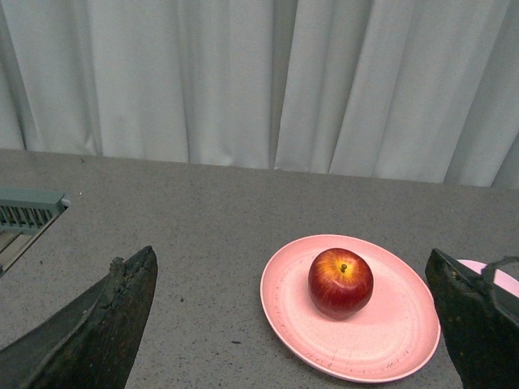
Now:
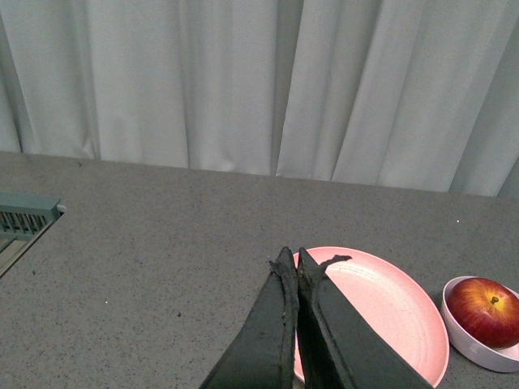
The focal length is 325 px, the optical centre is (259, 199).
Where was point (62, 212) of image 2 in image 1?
[66, 206]
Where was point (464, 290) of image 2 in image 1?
hidden
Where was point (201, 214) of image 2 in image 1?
[202, 206]
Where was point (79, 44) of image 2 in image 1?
[81, 43]
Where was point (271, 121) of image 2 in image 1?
[268, 116]
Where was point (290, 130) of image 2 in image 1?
[287, 124]
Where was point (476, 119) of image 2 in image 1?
[469, 111]
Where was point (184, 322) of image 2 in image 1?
[187, 306]
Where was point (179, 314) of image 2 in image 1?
[182, 300]
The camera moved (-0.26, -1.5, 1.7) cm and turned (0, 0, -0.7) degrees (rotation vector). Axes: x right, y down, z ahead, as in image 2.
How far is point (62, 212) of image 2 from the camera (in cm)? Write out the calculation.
Same point in image 1: (66, 206)
Lens distortion: small
With the camera's turn undone = (66, 206) rotated by (0, 0, 0.7) degrees = (66, 204)
Shift in y = 204 - 212 = -8 px, too small to triangulate
Estimated depth: about 61.1 cm
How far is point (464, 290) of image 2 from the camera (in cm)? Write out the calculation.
Same point in image 1: hidden, so can't triangulate
Estimated depth: about 39.9 cm
